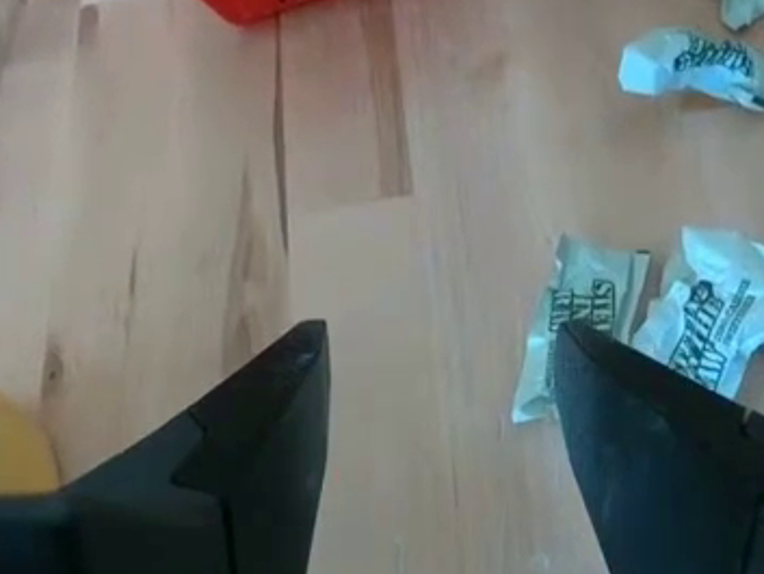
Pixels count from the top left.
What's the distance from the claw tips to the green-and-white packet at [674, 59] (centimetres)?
14 centimeters
